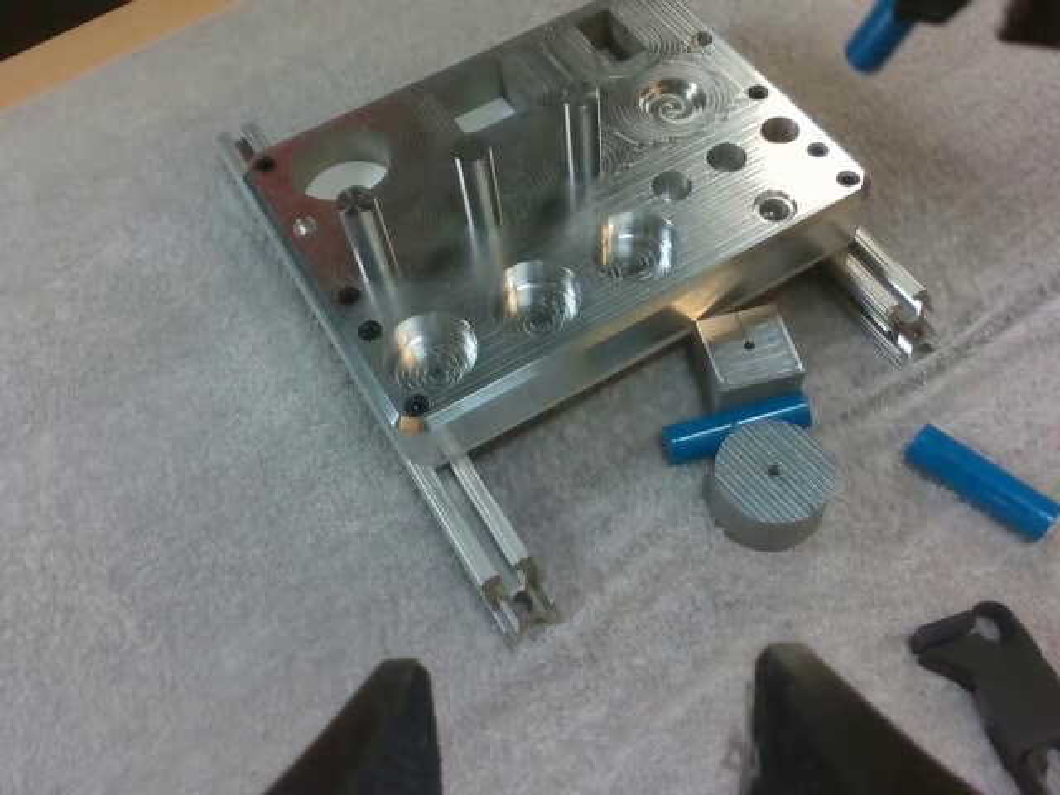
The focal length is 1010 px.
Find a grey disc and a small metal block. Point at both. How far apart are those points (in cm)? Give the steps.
Grey disc: pixel (770, 484), depth ≈ 42.1 cm
Small metal block: pixel (749, 363), depth ≈ 45.1 cm
Difference across the image ≈ 5.2 cm
Depth difference = 45.1 - 42.1 = 3.0 cm
Straight-line distance = √(difference across the image² + depth difference²) = √(5.2² + 3.0²) = 6.0 cm
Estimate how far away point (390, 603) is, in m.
0.435
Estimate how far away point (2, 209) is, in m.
0.569
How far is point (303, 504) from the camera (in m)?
0.462
